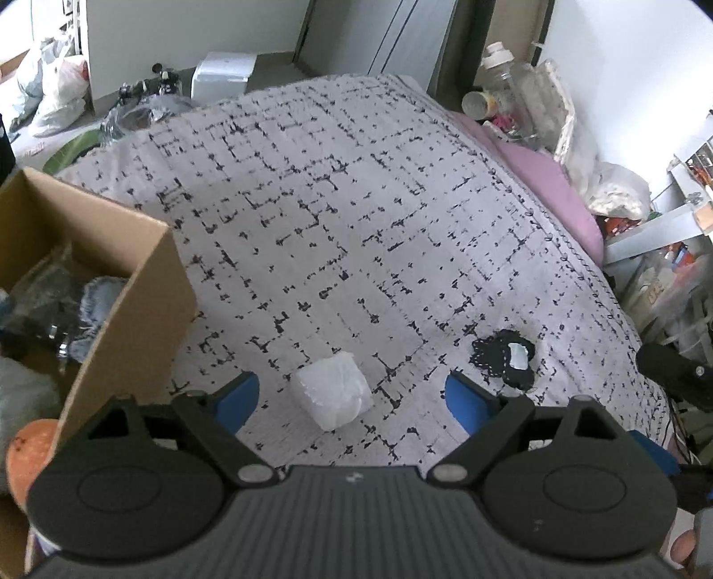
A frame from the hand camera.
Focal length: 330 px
<question>Need depth of the patterned bedspread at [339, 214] from the camera. (in centimeters) A rough figure will do.</question>
<answer>About 29 cm</answer>
<question>depth of the pink pillow
(in centimeters) A rough figure will do.</question>
<answer>About 45 cm</answer>
<question>Need depth of the pale label from the camera. (in centimeters) A rough figure will do.</question>
<answer>About 25 cm</answer>
<question>Does the cardboard box or the white soft block sit farther from the camera?</question>
<answer>The white soft block</answer>
<question>With the gripper opened to 8 cm, will the white soft block fit between the fingers? Yes or no?</question>
<answer>Yes</answer>
<question>Tell me how far into the scene the plastic bottle sits, measured from the camera. (in centimeters) A rough figure will do.</question>
<answer>About 46 cm</answer>
